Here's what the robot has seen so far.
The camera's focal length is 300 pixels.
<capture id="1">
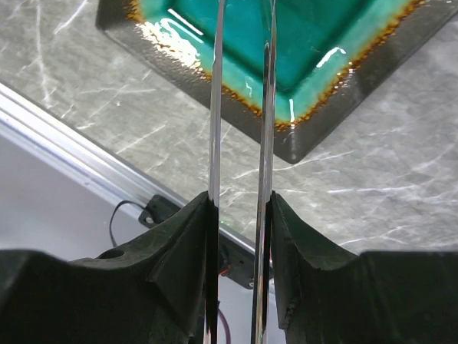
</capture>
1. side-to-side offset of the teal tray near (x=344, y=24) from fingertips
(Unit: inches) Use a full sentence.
The left-right offset of the teal tray near (x=344, y=24) with respect to the end effector is 2.7 inches right.
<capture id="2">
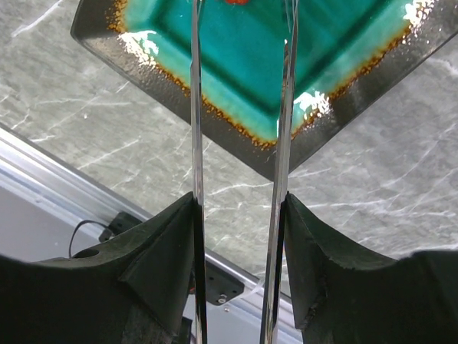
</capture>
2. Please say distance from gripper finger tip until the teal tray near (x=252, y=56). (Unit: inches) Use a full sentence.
Measured at the fingertips, my distance to the teal tray near (x=252, y=56) is 5.0 inches.
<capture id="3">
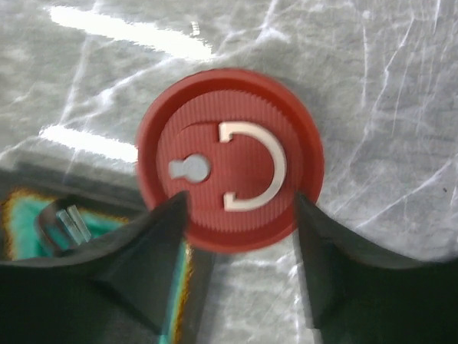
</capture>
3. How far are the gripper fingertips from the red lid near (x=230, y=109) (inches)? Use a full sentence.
The red lid near (x=230, y=109) lies roughly 2.2 inches from the fingertips.
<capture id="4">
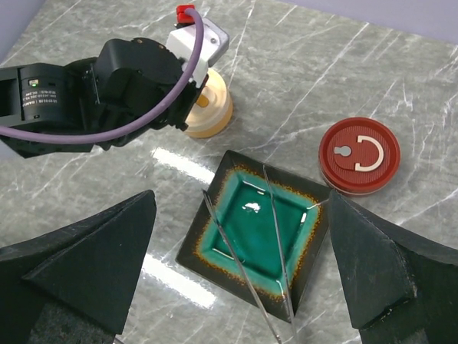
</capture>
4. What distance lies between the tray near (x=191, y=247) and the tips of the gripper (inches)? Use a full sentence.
The distance separating the tray near (x=191, y=247) from the fingertips is 14.8 inches.
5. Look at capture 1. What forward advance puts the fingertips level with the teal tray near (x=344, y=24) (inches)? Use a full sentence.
Ignoring sideways offset, the teal tray near (x=344, y=24) is ahead of the fingertips along the gripper's pointing direction by 4.8 inches.
